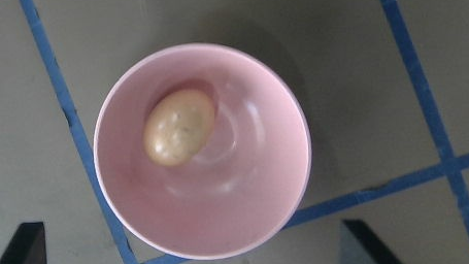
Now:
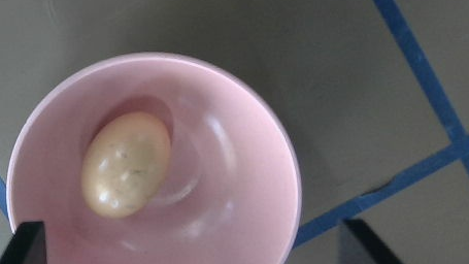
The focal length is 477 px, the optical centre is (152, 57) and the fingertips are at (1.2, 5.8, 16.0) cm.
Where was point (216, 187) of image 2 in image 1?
[245, 158]
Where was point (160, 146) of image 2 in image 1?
[206, 117]
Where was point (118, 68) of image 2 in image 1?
[185, 54]
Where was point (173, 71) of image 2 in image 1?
[226, 62]
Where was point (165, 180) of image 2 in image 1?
[205, 147]
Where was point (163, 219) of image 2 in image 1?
[200, 176]
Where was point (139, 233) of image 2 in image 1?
[180, 183]
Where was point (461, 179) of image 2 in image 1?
[445, 193]
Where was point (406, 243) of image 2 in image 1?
[391, 236]
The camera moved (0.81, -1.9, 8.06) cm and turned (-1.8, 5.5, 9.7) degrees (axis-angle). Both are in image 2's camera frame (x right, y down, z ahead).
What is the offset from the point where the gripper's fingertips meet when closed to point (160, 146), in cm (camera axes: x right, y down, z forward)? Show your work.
Match in image 1: (206, 117)
Lens distortion: small
With the camera's turn undone = (206, 117) rotated by (1.8, -5.5, -9.7) degrees = (168, 96)
Shift in y = 96 - 146 = -50 px
Pixels from centre = 96 - 57 = 39 px
Depth = (focal length × move down - pixels from centre × move ahead) / shift = (477 × (-1.9) - 39 × 8.06) / (-50) = (-906.3 - 314.34) / (-50) = -1220.64 / (-50) = 24.4 cm
Right of the camera = (x - centre x) × depth / focal length = (160 - 152) × 24.4 / 477 = 0.4 cm
Down from the camera = (y - centre y) × depth / focal length = (146 - 57) × 24.4 / 477 = 4.6 cm
Offset = (right, down, depth) - fingertips = (0.4, 4.6, 24.4) - (1.2, 5.8, 16.0) = (-0.8, -1.2, 8.4) cm
Between the fingers? no
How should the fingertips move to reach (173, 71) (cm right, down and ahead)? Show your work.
Match in image 1: (226, 62)
Lens distortion: small
With the camera's turn undone = (226, 62) rotated by (1.8, -5.5, -9.7) degrees = (178, 39)
Shift in y = 39 - 71 = -32 px
Pixels from centre = 39 - 57 = -18 px
Depth = (focal length × move down - pixels from centre × move ahead) / shift = (477 × (-1.9) - (-18) × 8.06) / (-32) = (-906.3 - (-145.08)) / (-32) = -761.22 / (-32) = 23.8 cm
Right of the camera = (x - centre x) × depth / focal length = (173 - 152) × 23.8 / 477 = 1.0 cm
Down from the camera = (y - centre y) × depth / focal length = (71 - 57) × 23.8 / 477 = 0.7 cm
Offset = (right, down, depth) - fingertips = (1.0, 0.7, 23.8) - (1.2, 5.8, 16.0) = (-0.2, -5.1, 7.8) cm
Between the fingers? no
